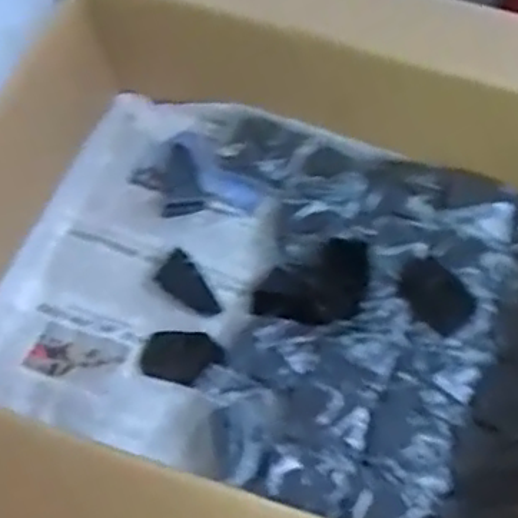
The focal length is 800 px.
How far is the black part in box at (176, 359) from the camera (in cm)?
70.0
